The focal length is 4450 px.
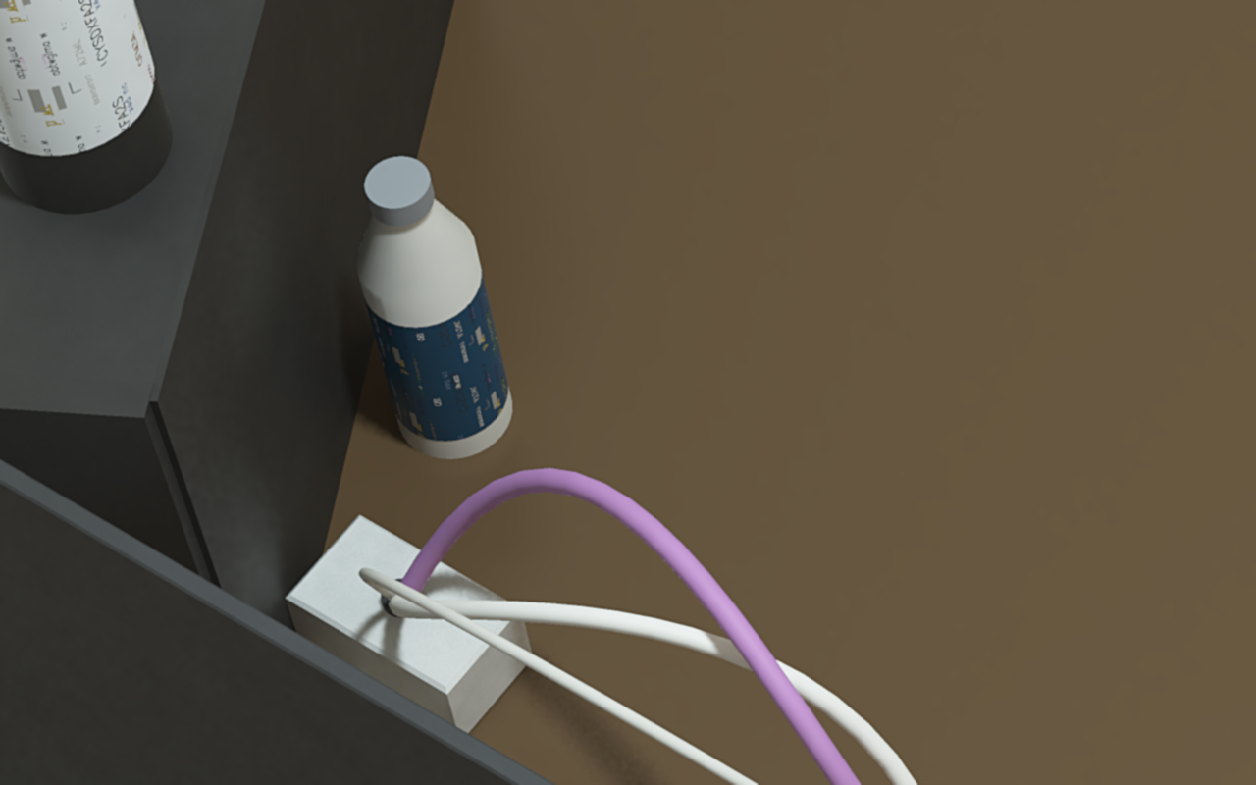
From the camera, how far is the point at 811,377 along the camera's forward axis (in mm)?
2145

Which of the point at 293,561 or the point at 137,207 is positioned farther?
the point at 293,561

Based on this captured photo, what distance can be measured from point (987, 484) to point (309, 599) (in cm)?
32.4

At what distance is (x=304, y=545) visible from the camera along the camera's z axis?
208.2 centimetres

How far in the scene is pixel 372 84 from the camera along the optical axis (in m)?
2.154

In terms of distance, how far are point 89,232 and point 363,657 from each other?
0.266 metres

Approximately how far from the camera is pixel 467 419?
211.8 cm

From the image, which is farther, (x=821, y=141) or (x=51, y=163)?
(x=821, y=141)

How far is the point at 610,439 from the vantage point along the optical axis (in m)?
2.137

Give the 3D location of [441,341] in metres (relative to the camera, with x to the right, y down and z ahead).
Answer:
(-0.087, -0.023, 2.066)

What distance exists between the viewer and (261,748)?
1.637 m

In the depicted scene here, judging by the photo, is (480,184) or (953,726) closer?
(953,726)

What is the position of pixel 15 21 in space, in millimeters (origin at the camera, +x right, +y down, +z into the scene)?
(-247, -150, 1796)

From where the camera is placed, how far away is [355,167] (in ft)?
6.996

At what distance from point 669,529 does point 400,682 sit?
15.6 centimetres

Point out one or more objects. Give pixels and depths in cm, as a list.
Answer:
- bottle [431,316]: 205.0 cm

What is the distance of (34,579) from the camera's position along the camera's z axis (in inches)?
65.24

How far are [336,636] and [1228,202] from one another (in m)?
0.492
